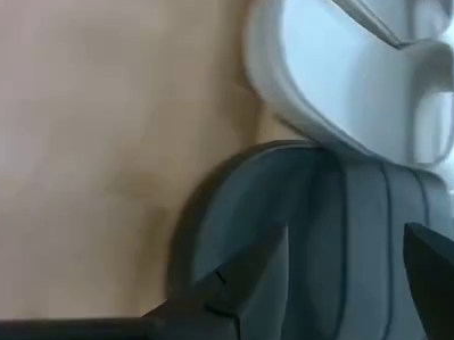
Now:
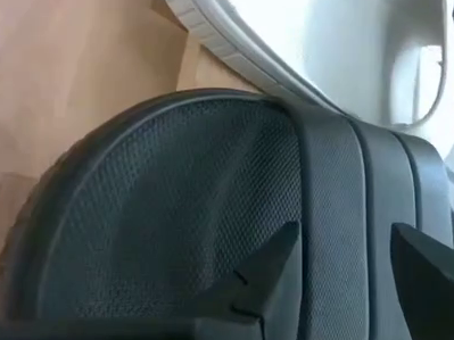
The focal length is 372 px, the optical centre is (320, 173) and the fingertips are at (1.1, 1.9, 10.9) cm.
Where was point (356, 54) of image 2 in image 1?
[386, 107]
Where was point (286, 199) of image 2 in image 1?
[331, 224]
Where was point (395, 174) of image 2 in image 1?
[410, 203]
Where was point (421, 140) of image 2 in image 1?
[433, 174]
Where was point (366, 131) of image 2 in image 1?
[390, 171]
